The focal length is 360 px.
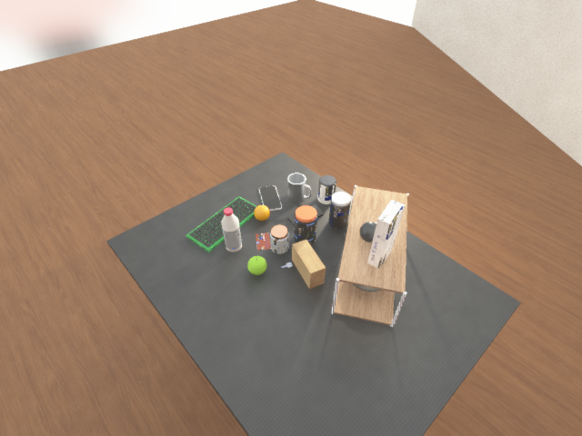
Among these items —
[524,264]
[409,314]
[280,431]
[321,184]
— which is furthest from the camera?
[524,264]

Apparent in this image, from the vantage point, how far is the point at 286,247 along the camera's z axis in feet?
4.447

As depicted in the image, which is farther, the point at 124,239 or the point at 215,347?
the point at 124,239

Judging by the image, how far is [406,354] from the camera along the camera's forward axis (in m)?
1.085

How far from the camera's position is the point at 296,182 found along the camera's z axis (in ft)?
5.209

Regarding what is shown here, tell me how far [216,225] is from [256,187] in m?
0.301

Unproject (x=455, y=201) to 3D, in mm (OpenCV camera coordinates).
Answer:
(1140, -117, 2495)

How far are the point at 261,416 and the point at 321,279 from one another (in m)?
0.466

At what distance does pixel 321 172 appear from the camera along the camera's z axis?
107.56 inches

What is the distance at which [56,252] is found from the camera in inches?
84.92

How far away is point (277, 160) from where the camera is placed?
1.809 metres

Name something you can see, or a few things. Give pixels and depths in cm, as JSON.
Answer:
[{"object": "can", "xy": [326, 189], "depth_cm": 150.6}, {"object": "phone", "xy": [270, 197], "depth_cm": 159.1}, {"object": "bottle", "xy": [231, 231], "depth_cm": 129.5}, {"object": "jar", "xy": [339, 210], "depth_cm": 138.6}]

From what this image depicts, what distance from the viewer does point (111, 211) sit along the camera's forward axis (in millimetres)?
2416

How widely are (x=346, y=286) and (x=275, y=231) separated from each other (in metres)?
0.320

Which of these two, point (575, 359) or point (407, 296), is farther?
point (575, 359)

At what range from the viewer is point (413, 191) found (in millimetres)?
2571

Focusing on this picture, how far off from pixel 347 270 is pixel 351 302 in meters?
0.181

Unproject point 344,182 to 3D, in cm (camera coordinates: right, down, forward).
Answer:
(39.2, -26.4, 264.5)
